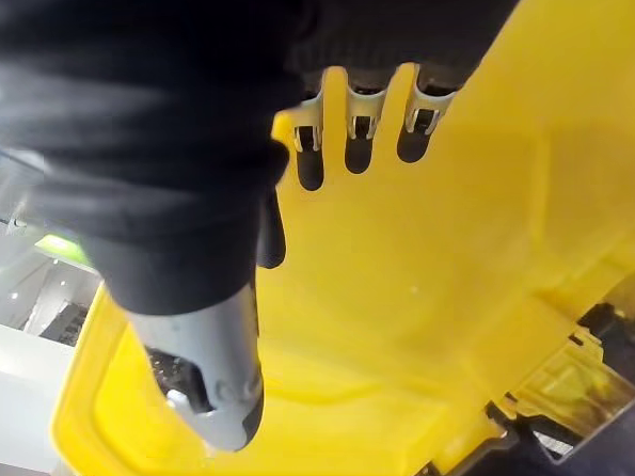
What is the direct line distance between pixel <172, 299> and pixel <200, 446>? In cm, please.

They're about 20.9 centimeters apart.

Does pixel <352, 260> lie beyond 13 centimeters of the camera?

yes

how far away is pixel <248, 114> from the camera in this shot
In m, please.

Roughly 0.054 meters from the viewpoint.

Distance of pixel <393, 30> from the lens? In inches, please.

I'd estimate 2.7 inches.

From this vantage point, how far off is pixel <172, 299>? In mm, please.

I'd say 60 millimeters.

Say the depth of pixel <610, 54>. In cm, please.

The depth is 18.9 centimeters.

